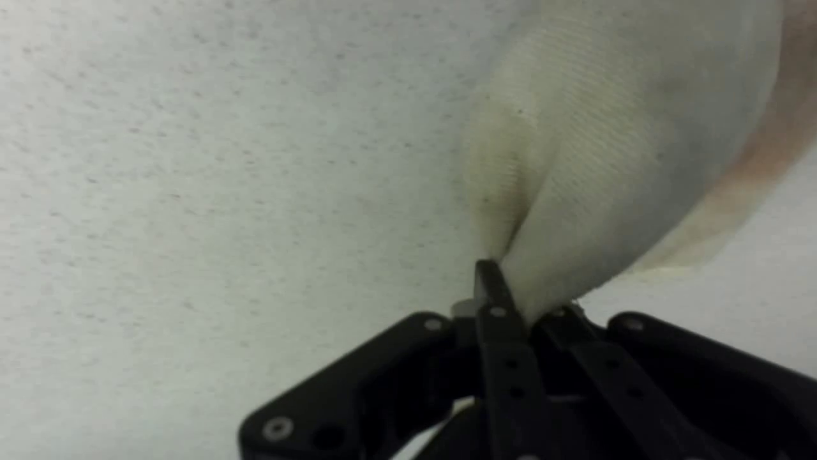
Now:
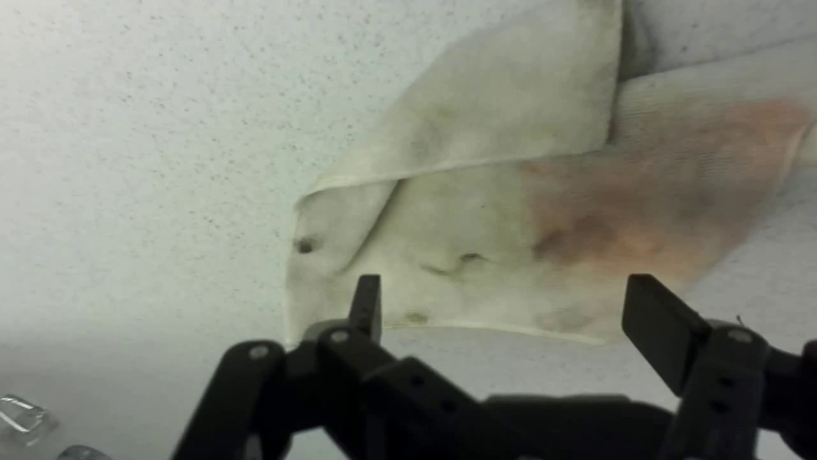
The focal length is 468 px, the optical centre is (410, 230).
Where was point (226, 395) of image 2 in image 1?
on the gripper
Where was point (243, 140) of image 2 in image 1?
[108, 208]
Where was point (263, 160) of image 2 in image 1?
[147, 227]
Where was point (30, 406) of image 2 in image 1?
out of view
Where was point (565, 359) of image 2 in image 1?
hidden
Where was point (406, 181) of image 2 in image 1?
moved
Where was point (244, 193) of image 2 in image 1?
[133, 273]
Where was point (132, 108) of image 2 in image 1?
out of view
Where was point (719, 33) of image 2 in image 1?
out of view
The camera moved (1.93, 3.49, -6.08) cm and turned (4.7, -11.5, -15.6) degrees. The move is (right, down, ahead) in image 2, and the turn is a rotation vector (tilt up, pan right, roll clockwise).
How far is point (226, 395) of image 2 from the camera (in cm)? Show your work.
Same point in image 1: it moves with the camera, so can't triangulate
Depth: about 9.5 cm
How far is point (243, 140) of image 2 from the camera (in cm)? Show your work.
Same point in image 1: (108, 208)
Lens distortion: small
Without the rotation = (108, 208) rotated by (-4.7, 11.5, 15.6) degrees = (238, 186)
Shift in y = 186 - 140 = 46 px
Pixels from centre = 186 - 230 = -44 px
Depth = (focal length * move down - pixels from centre * move ahead) / shift = (468 * 3.49 - (-44) * (-6.08)) / 46 = (1633.32 - 267.52) / 46 = 1365.8 / 46 = 29.7 cm
